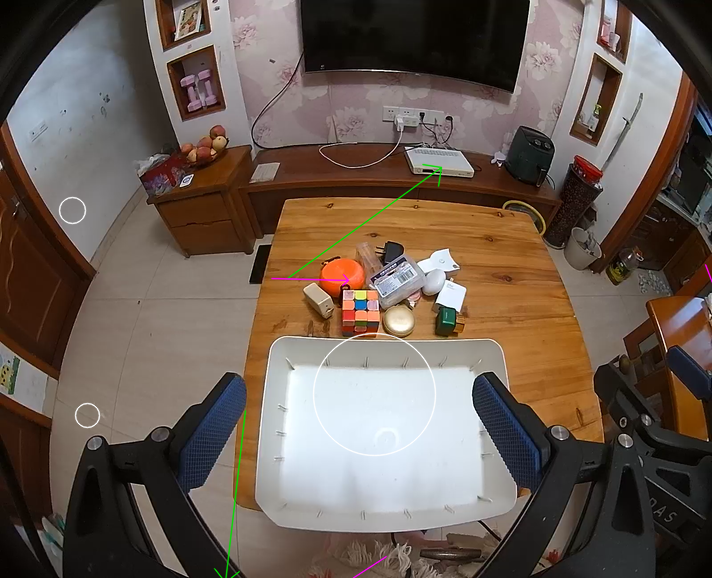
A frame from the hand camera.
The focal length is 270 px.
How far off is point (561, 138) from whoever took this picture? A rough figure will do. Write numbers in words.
one hundred eight centimetres
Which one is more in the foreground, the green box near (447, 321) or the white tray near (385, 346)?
the white tray
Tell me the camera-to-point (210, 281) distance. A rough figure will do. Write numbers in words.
one hundred thirty centimetres
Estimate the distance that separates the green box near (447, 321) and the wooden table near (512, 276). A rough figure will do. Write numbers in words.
twenty-two centimetres
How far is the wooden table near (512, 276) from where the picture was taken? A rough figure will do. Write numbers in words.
fifty-one centimetres
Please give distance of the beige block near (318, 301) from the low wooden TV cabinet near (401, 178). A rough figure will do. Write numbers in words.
ninety-seven centimetres
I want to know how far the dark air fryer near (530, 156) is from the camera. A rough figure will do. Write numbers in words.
one hundred nine centimetres
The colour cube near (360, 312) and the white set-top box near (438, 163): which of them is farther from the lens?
the white set-top box
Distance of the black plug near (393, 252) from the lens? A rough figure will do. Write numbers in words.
fifty centimetres
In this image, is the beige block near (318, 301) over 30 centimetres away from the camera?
yep
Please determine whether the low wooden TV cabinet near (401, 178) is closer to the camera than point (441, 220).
nope
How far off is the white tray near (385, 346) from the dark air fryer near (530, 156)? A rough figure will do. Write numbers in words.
one hundred forty centimetres
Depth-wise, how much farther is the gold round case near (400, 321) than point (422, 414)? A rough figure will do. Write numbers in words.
seven centimetres
